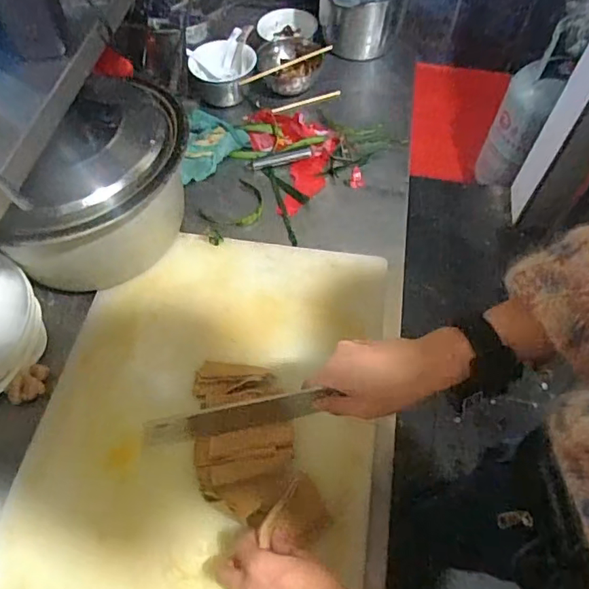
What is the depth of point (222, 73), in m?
0.912
